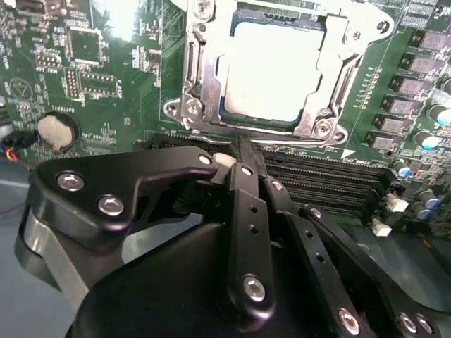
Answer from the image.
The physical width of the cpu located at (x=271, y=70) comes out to 4.4 cm.
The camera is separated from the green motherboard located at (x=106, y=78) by 14.8 cm.
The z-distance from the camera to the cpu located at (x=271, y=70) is 13.3 cm.
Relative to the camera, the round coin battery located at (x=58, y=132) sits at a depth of 16.0 cm.
